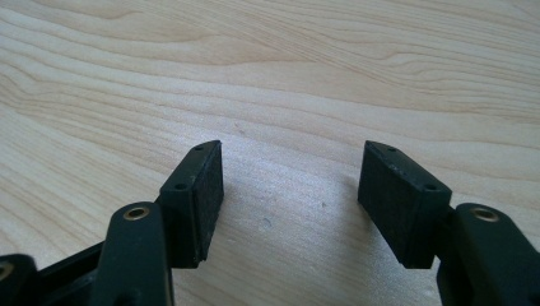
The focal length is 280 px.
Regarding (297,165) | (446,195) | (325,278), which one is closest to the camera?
(446,195)

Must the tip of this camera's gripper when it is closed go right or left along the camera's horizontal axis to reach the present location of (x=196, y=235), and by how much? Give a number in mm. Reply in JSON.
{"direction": "left", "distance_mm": 27}

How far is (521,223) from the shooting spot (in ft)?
0.352

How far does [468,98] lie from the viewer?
0.444 feet

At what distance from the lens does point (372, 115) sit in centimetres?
13.1

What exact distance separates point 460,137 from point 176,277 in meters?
0.134

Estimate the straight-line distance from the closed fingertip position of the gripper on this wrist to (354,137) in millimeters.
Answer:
36

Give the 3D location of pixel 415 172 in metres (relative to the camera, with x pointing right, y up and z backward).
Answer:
(0.039, -0.005, -0.074)

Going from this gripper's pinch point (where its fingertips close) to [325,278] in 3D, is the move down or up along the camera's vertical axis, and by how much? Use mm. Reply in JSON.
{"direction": "down", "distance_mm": 38}

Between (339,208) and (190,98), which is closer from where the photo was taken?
(339,208)

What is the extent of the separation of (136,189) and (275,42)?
10.4 cm

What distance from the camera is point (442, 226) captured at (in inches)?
2.62

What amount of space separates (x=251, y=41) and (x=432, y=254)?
132 millimetres

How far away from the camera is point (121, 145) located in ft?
0.407

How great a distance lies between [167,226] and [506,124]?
0.152m

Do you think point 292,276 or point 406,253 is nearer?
point 406,253

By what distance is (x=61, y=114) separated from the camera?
13.2cm

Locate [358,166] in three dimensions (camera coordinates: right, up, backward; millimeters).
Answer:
(38, -6, -119)

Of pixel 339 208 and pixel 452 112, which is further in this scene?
pixel 452 112

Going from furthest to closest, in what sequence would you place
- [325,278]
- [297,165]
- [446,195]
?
[297,165] → [325,278] → [446,195]

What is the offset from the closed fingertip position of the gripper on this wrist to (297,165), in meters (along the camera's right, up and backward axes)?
(0.003, 0.001, -0.007)

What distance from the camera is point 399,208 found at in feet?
0.241

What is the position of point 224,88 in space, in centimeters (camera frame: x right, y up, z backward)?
(-2.2, 3.2, -13.9)

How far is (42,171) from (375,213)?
0.135 m

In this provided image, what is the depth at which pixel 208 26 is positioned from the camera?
16.1 cm

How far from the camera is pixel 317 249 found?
0.103 m

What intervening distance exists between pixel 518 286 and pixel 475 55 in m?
0.145
